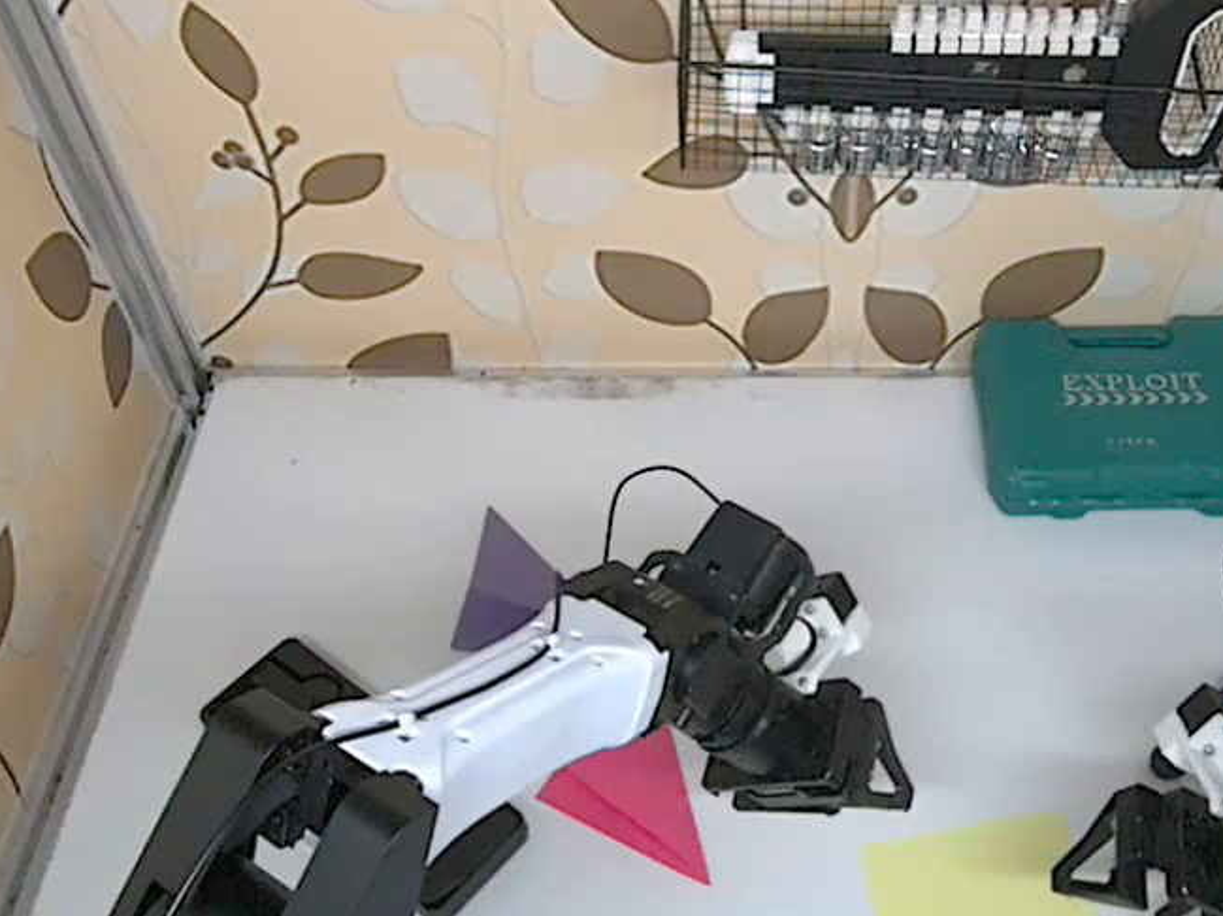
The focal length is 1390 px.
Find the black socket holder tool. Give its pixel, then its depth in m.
(1152, 74), 0.855 m
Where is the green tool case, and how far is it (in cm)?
(1133, 411), 113.8 cm
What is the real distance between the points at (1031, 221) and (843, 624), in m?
0.452
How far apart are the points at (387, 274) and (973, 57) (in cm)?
57.2
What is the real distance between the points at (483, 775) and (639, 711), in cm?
11.6
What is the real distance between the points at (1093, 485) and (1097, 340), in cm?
16.9
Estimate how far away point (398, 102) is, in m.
1.065
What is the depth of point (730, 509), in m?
0.756
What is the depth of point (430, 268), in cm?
118.5
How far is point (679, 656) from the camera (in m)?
0.669
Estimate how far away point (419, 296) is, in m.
1.203
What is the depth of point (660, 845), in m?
0.936
